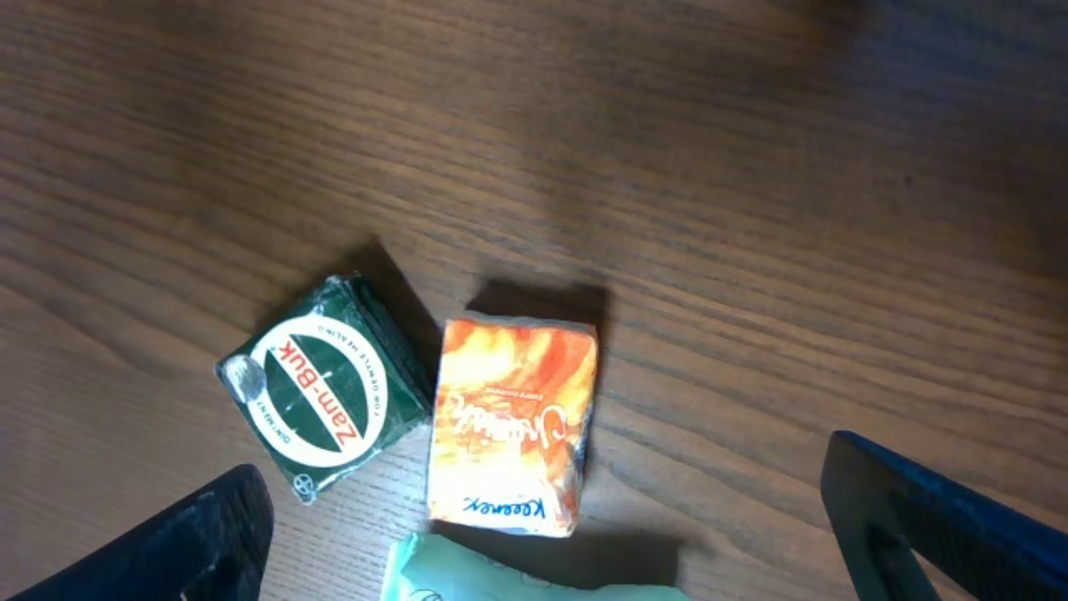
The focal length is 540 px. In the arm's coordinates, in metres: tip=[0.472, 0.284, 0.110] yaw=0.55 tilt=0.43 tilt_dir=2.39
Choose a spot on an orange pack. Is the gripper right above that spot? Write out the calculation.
Orange pack: pixel (518, 374)
Spot straight below the gripper: (561, 399)
Offset right in the image ≈ -0.015 m
Offset up in the image ≈ 0.008 m
Image right, in the arm's axes = (cos(yaw), sin(yaw)) = (cos(0.55), sin(0.55)) = (0.853, 0.523)
Image up, in the arm's axes = (-sin(yaw), cos(yaw)) = (-0.523, 0.853)
Move = offset right × image right + offset up × image up = -0.015 × (0.853, 0.523) + 0.008 × (-0.523, 0.853) = (-0.017, -0.001) m
Target = tip + move = (0.472, 0.284) + (-0.017, -0.001) = (0.455, 0.283) m
Distance to move = √((-0.017)² + (-0.001)²) = 0.017 m
Lined up (within 0.02 m)? 0.017 < 0.02, so yes
